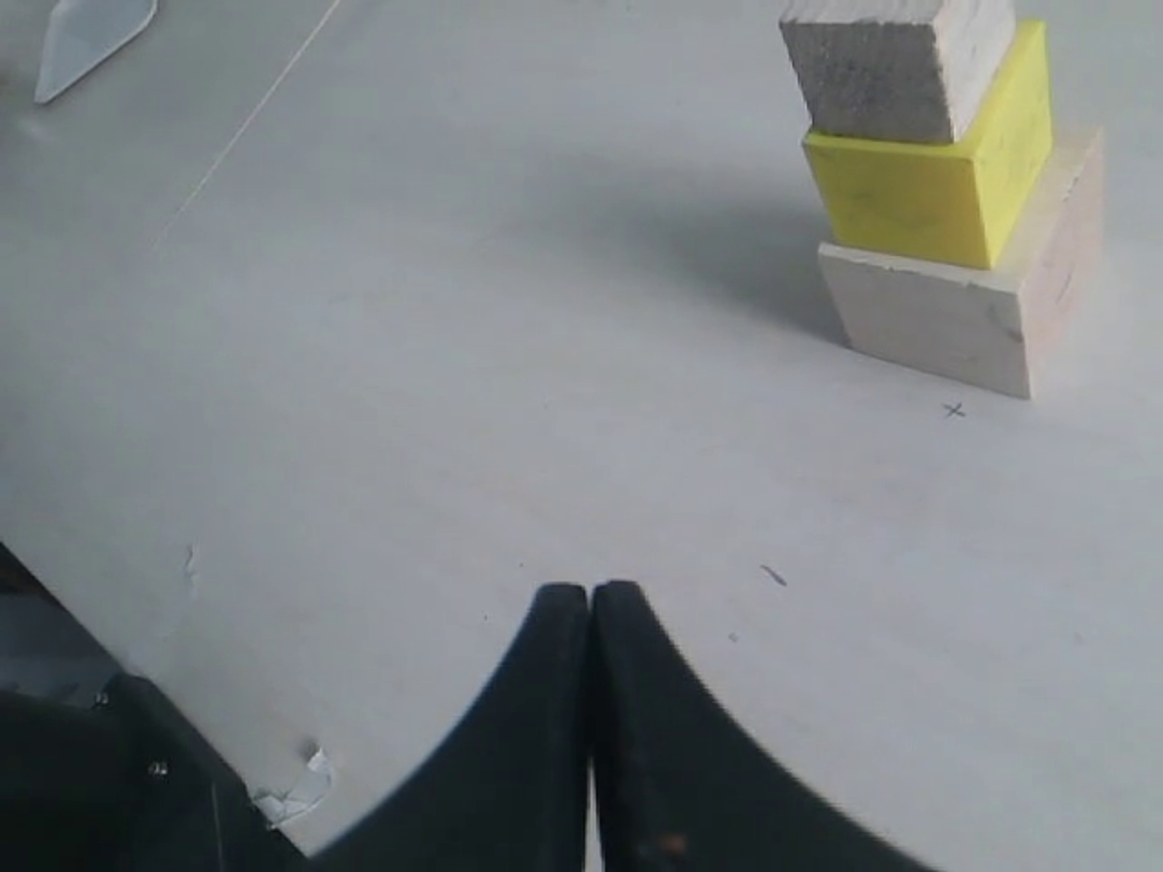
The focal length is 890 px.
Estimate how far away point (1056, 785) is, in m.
0.314
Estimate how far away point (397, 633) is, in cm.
47.6
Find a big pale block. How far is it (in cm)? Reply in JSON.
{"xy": [978, 327], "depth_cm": 35.3}
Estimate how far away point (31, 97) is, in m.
1.113
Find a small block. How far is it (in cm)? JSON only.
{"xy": [898, 71], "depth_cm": 27.6}
